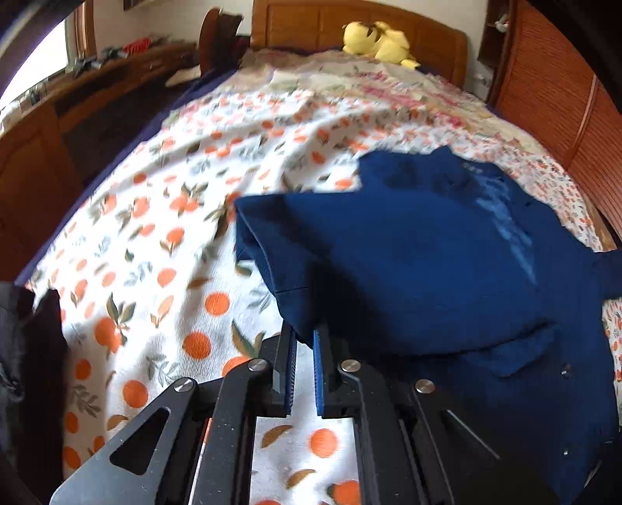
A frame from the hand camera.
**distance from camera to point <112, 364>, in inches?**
5.0 inches

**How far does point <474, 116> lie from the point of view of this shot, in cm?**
65.0 centimeters

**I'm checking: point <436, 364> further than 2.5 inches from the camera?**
yes

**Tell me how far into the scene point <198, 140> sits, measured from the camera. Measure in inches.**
11.9 inches

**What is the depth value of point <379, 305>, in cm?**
14.1 centimeters

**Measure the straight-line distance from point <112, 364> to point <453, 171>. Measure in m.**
0.451 meters

